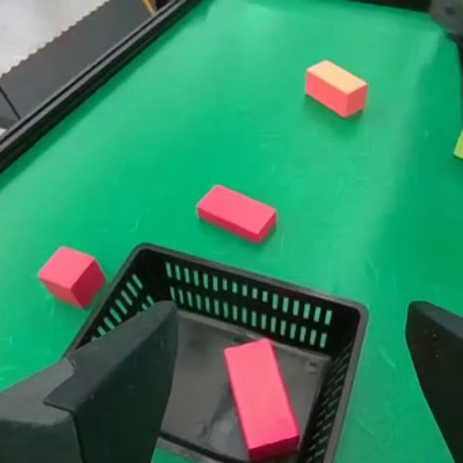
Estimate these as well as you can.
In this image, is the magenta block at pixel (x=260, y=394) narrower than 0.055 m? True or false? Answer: True.
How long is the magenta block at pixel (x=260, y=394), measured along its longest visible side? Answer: 0.071 m.
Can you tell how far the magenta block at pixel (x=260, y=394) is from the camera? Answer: 0.269 m.
